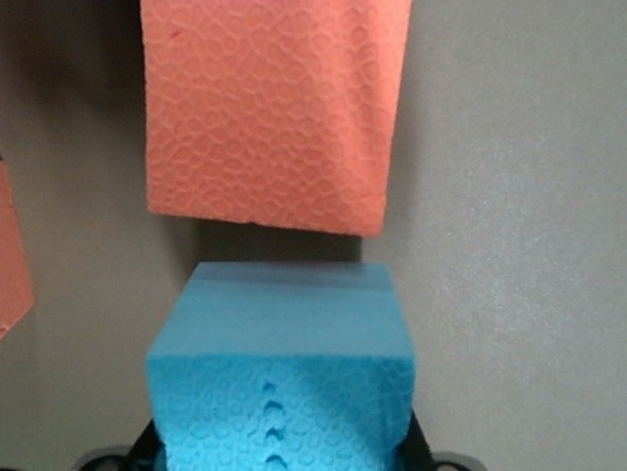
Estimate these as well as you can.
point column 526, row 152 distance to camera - 184 millimeters.
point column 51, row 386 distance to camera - 240 millimeters.
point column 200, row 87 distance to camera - 126 millimeters.
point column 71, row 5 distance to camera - 182 millimeters.
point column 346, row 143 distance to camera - 128 millimeters.
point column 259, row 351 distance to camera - 120 millimeters.
